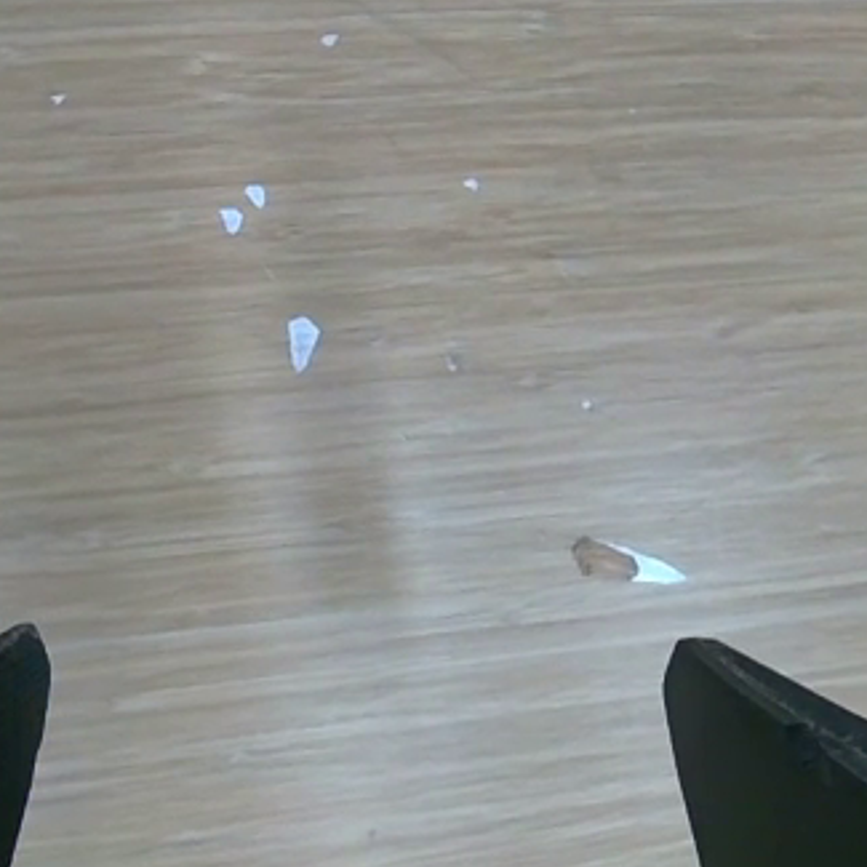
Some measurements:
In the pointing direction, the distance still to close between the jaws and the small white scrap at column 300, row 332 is 16.7 cm.
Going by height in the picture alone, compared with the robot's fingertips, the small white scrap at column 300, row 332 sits higher.
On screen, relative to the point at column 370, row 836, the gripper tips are higher.
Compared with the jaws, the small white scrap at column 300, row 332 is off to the left.
